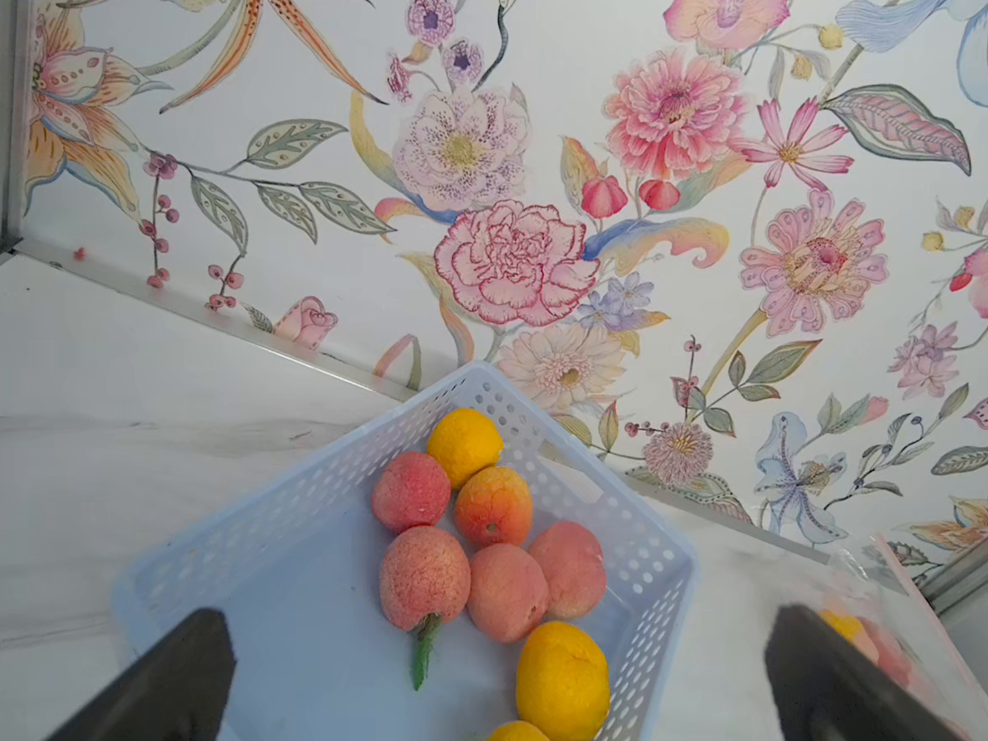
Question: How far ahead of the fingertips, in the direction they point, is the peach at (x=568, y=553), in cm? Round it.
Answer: roughly 25 centimeters

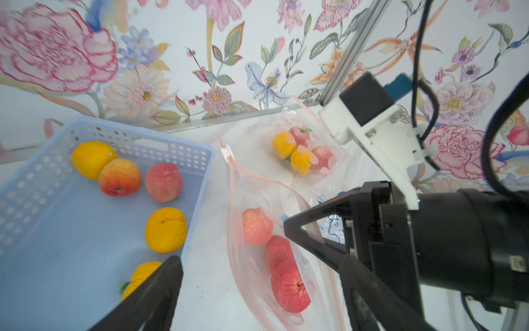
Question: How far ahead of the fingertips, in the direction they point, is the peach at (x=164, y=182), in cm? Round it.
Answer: roughly 22 centimeters

